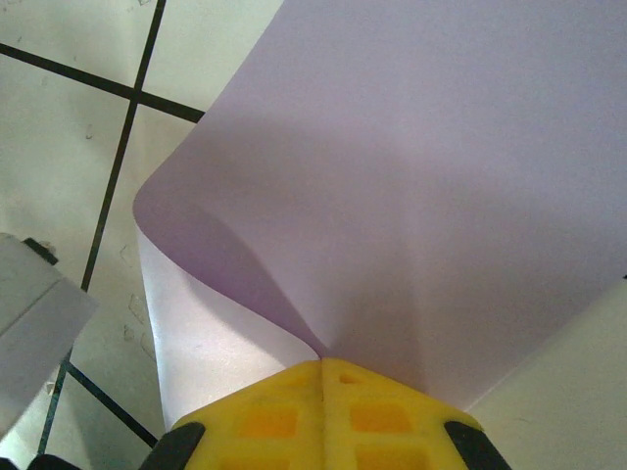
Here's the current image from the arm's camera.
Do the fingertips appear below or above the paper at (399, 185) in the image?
Below
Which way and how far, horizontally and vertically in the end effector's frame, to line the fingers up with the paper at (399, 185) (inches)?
Right by 0.7 inches, up by 1.7 inches
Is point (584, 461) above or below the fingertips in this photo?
Below
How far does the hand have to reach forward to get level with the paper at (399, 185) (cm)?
1.6 centimetres
